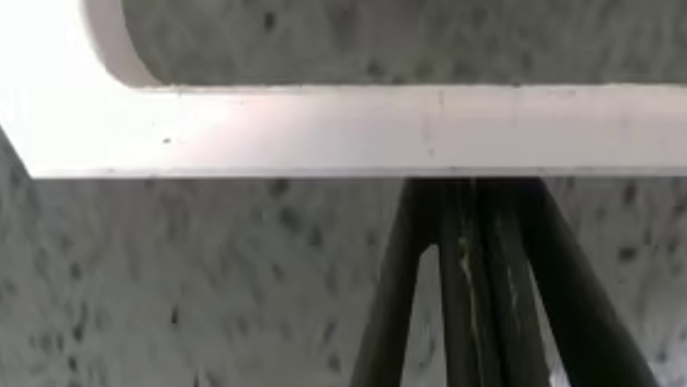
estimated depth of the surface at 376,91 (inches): 3.8
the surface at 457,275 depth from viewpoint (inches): 3.9
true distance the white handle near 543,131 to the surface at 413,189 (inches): 1.0
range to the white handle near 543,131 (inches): 3.7
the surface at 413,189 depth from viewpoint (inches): 4.6
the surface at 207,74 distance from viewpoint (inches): 5.5
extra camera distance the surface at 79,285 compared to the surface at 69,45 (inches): 1.9
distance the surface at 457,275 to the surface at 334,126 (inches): 1.0
